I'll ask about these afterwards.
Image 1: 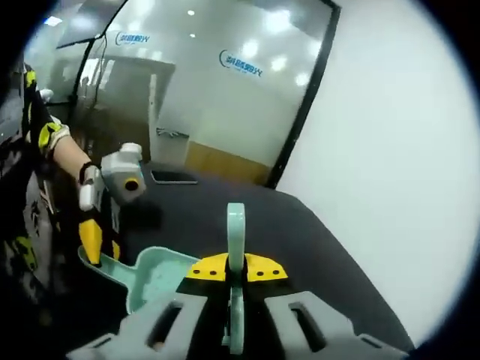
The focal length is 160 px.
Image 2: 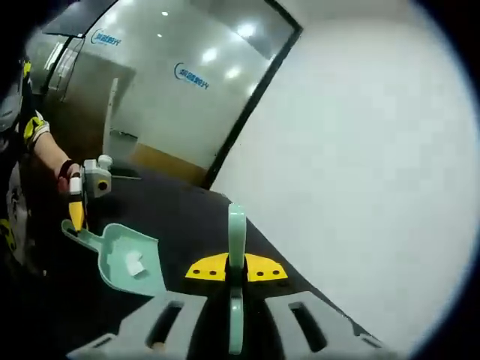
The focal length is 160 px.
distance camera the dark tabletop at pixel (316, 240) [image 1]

43.5 cm

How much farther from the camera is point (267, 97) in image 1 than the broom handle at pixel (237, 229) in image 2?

69.9 cm

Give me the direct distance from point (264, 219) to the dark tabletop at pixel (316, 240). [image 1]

18.7 cm

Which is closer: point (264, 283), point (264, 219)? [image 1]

point (264, 283)

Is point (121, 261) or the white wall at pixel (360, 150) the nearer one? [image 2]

point (121, 261)

